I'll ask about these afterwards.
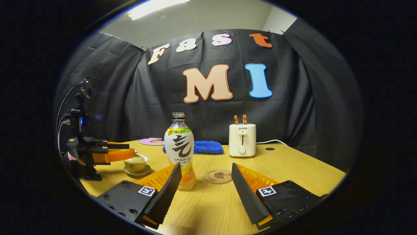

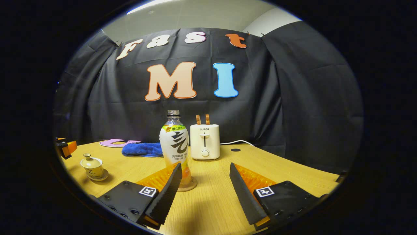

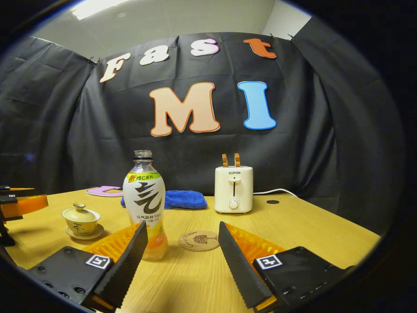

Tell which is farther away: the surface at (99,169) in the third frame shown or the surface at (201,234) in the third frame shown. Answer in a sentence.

That's the surface at (99,169) in the third frame shown.

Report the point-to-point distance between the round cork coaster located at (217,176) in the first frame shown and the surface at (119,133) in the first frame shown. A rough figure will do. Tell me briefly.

Around 124 cm, point to point.

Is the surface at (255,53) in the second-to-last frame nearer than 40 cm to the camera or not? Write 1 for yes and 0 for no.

0

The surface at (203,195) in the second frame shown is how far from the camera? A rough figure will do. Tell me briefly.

Approximately 19 cm.

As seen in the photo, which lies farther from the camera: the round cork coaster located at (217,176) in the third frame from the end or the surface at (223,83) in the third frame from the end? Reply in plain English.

The surface at (223,83) in the third frame from the end, I'd say.

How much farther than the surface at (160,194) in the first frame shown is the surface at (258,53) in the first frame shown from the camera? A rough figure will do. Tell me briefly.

By about 60 cm.

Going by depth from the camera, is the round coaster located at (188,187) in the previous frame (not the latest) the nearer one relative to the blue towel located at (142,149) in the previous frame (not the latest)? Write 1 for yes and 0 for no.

1

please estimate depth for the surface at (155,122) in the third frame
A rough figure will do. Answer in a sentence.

I'd estimate 82 cm.

